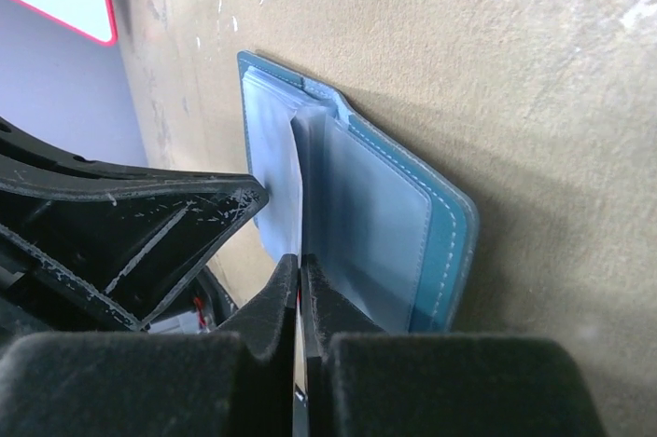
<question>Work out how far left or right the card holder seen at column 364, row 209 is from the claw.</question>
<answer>2.0 centimetres to the right</answer>
